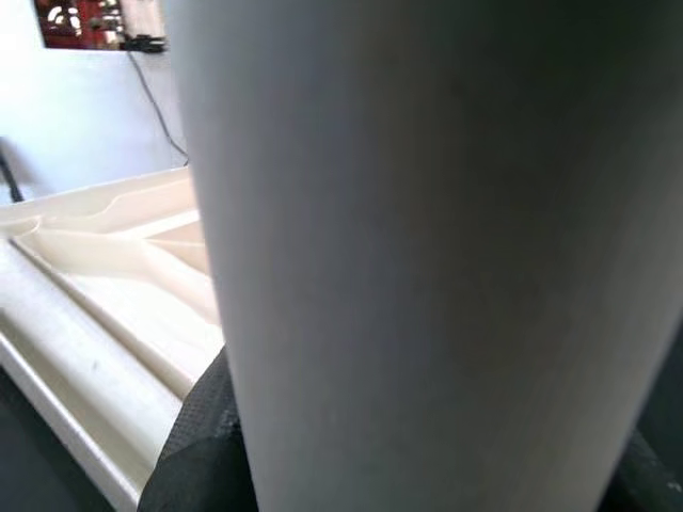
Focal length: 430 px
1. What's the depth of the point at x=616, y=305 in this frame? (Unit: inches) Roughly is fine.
The point at x=616, y=305 appears at a camera distance of 2 inches.
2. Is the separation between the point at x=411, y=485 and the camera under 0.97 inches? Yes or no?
No
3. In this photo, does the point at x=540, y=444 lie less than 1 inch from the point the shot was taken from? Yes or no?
No
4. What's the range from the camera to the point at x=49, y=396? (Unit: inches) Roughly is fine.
The photo places the point at x=49, y=396 at a depth of 9 inches.
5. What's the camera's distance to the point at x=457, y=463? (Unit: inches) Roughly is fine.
The point at x=457, y=463 sits 2 inches from the camera.
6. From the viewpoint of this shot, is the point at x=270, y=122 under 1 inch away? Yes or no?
No
